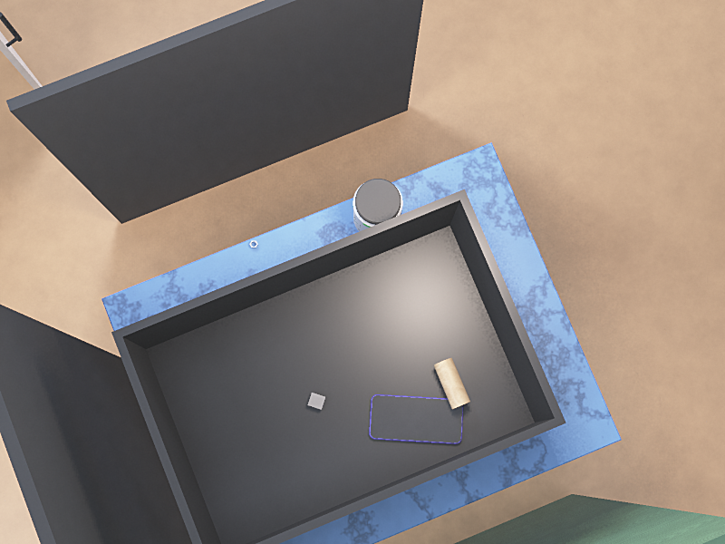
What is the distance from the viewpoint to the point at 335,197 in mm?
3055

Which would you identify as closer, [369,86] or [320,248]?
[320,248]

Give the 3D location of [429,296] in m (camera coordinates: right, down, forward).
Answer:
(0.116, 0.042, 2.158)

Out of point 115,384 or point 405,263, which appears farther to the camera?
point 115,384

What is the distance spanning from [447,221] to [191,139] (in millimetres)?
727

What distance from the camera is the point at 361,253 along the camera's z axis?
2079 mm

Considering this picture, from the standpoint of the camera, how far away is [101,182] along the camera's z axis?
2.648 m

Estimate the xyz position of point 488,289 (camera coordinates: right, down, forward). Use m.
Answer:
(0.208, 0.029, 2.047)

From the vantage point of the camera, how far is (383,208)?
6.695ft

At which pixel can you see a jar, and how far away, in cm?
(376, 203), 204.2 cm

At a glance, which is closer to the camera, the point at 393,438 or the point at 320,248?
the point at 320,248

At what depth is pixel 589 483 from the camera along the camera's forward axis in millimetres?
2952

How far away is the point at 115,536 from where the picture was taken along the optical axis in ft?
6.886

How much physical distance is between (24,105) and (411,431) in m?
0.853

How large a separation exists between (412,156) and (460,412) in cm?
108.9

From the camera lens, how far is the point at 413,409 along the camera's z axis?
2.120 m

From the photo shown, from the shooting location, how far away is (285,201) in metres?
3.053

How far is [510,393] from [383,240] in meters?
0.353
